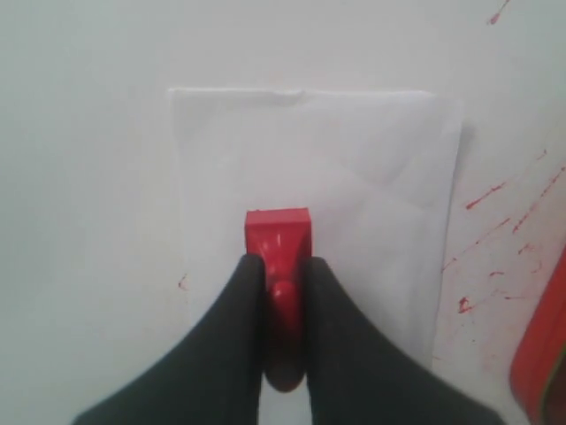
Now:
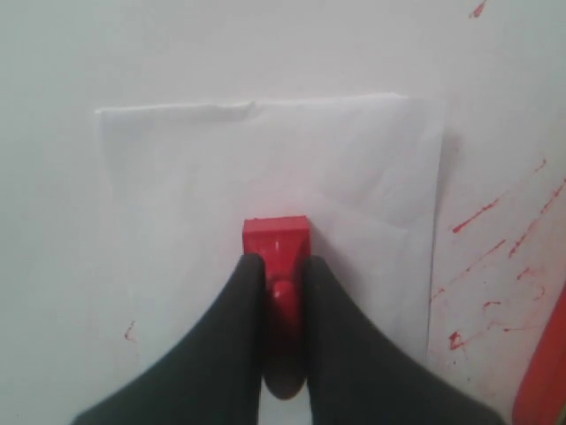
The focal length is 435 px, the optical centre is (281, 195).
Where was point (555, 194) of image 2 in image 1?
[553, 181]
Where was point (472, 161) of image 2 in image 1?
[485, 148]
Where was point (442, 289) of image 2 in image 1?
[455, 258]
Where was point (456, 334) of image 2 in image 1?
[465, 299]
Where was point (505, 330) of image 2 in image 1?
[506, 298]
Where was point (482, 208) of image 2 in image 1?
[491, 189]
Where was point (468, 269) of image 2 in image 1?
[477, 242]
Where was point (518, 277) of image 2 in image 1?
[519, 251]
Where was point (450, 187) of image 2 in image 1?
[466, 169]
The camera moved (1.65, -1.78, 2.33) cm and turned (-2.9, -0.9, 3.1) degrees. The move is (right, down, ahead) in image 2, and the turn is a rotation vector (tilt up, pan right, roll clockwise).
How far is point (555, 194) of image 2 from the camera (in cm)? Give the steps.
In image 1: (553, 181)
Lens distortion: small
With the camera's turn undone = (553, 181) rotated by (2.9, 0.9, -3.1) degrees = (562, 144)
Shift in y = 144 - 194 = -50 px
Pixels from centre = 144 - 195 = -51 px
Depth = (focal length · move down - pixels from centre · move ahead) / shift = (435 · (-1.78) - (-51) · 2.33) / (-50) = (-774.3 - (-118.83)) / (-50) = -655.47 / (-50) = 13.1 cm
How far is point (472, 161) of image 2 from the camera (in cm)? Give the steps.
In image 1: (485, 148)
Lens distortion: small
With the camera's turn undone = (485, 148) rotated by (2.9, 0.9, -3.1) degrees = (491, 114)
Shift in y = 114 - 161 = -47 px
Pixels from centre = 114 - 195 = -81 px
Depth = (focal length · move down - pixels from centre · move ahead) / shift = (435 · (-1.78) - (-81) · 2.33) / (-47) = (-774.3 - (-188.73)) / (-47) = -585.57 / (-47) = 12.5 cm
